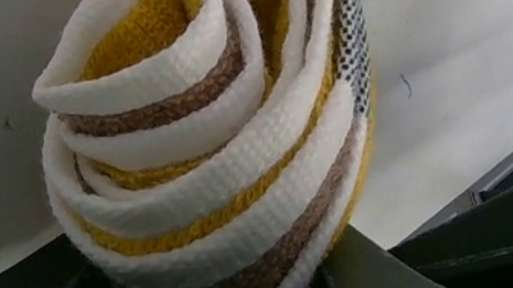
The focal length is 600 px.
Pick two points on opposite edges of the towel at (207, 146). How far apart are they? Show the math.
Real size ~ 5.0 cm
Edge pixels: (45, 168), (372, 124)
Size in the image = sqrt((372 - 45)**2 + (168 - 124)**2) = 330 px
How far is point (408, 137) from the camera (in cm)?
29.6
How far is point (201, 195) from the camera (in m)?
0.076
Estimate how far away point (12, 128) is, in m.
0.123
